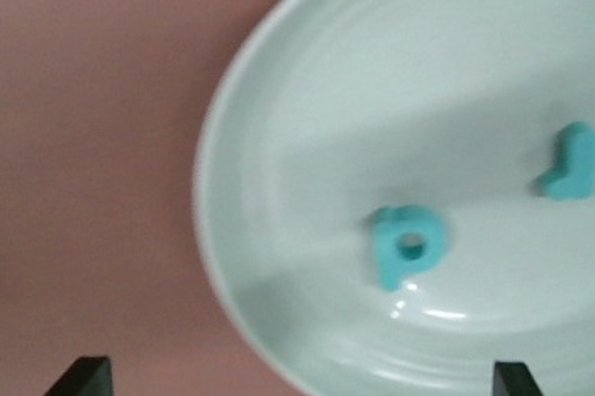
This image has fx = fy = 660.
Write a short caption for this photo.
Small letter-like pieces sit on a round dish, seen from above between a gripper's dark fingertips.
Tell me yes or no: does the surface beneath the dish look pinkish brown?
Yes, it does.
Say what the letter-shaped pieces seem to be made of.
They seem to be made of plastic or foam.
How much does the wrist need to advance for the fingertips to be even with the green plate located at (x=483, y=34), in centimetres? No need to be exact. Answer in a sentence.
Only counting the approach direction, the green plate located at (x=483, y=34) is forward of the fingertip plane by 5 centimeters.
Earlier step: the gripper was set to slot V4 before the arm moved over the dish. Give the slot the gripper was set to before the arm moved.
Slot V4
Looking down from my wrist, is the green plate located at (x=483, y=34) off to my left? (Y/N)
N.
